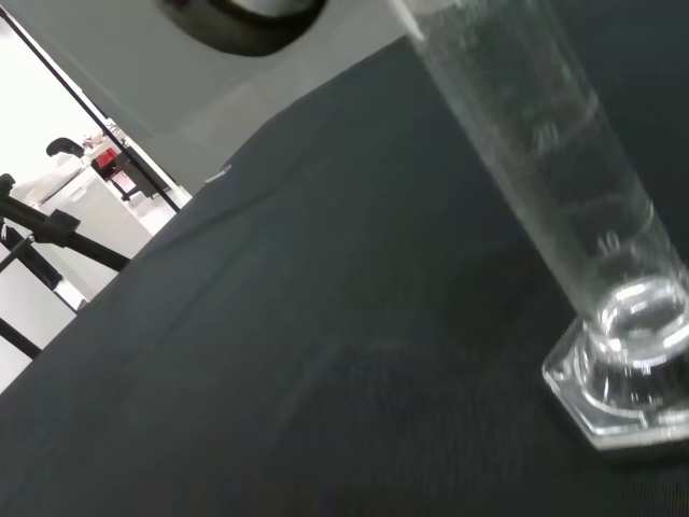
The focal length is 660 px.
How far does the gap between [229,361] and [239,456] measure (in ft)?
0.278

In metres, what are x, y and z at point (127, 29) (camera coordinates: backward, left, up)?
(-2.057, 0.681, 0.714)

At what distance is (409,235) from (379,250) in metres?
0.018

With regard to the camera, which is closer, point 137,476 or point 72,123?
point 137,476

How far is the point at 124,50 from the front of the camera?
2140 mm

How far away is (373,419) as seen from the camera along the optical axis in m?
0.229

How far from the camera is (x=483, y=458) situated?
7.25 inches

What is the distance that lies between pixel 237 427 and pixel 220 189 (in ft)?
1.626

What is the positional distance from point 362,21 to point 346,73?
2.682ft

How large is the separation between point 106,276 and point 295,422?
275.9 centimetres

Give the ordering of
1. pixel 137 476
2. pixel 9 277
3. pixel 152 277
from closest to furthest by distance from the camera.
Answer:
pixel 137 476 < pixel 152 277 < pixel 9 277

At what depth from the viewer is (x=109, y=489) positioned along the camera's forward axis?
12.38 inches

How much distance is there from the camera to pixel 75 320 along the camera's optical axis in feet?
2.168

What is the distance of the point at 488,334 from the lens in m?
0.226

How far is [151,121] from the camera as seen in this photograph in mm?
2345

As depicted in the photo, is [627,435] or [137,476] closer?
[627,435]

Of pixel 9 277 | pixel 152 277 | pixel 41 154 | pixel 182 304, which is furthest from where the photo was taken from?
pixel 41 154

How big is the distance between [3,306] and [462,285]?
3.012 m

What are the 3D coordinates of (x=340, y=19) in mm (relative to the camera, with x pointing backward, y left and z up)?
(-1610, 16, 584)

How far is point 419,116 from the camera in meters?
0.483

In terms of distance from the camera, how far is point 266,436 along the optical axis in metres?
0.263

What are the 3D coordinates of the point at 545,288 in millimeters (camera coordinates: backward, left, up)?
(-227, -68, -10)

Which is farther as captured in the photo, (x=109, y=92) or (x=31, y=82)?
(x=31, y=82)
